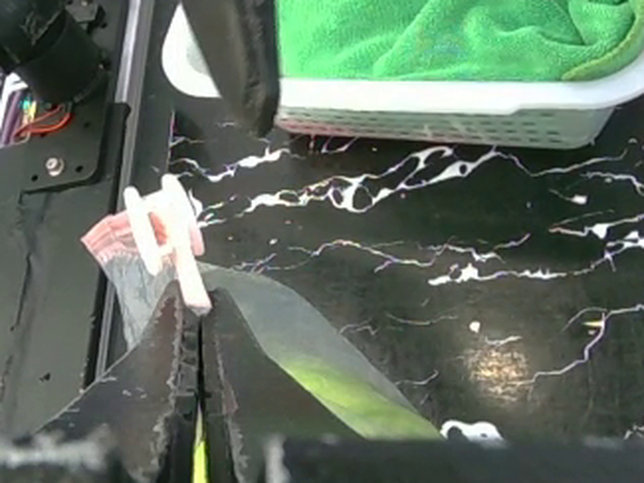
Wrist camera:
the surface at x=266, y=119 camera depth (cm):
13
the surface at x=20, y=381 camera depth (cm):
49
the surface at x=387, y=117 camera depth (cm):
44
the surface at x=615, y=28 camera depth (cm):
35
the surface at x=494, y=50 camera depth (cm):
38
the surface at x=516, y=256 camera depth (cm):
44
